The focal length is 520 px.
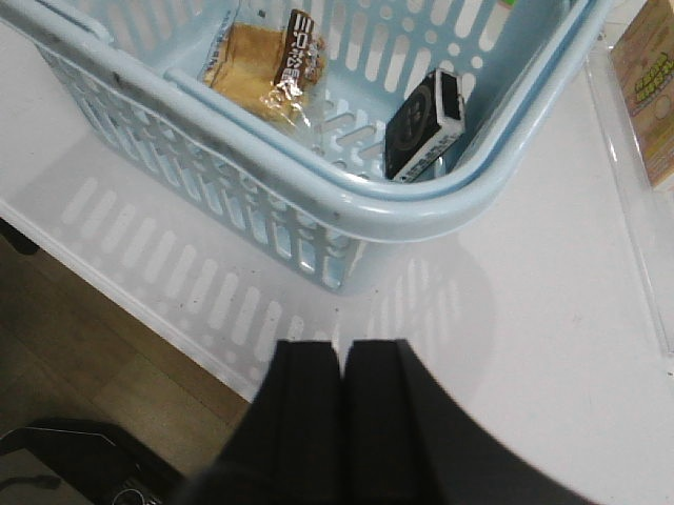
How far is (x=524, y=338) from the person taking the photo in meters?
0.377

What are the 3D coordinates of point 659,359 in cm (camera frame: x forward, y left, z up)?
(38.0, -23.7, -8.6)

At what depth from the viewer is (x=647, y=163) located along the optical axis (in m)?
0.444

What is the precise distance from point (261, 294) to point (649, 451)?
283mm

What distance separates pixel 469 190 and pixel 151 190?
27.7 centimetres

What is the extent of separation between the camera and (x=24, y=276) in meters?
1.197

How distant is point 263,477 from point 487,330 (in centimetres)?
33.1

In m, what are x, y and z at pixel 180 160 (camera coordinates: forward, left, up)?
(0.324, 0.095, 0.050)

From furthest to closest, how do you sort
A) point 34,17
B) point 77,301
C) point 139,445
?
1. point 77,301
2. point 139,445
3. point 34,17

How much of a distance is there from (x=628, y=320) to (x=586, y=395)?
0.234 ft

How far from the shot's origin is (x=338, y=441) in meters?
0.081

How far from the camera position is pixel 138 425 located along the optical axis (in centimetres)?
108.0

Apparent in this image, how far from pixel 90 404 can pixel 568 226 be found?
1026mm

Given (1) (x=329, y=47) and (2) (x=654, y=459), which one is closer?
(2) (x=654, y=459)

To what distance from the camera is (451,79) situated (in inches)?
14.74

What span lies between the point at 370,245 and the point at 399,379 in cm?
16.8

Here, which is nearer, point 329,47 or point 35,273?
point 329,47

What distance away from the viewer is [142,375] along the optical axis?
1.125 m

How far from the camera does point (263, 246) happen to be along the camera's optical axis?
372 millimetres

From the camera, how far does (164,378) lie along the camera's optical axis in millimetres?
1126

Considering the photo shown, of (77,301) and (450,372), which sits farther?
(77,301)

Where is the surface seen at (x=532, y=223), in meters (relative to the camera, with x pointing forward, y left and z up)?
(0.422, -0.161, 0.014)

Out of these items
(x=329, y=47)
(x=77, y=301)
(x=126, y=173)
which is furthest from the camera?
(x=77, y=301)
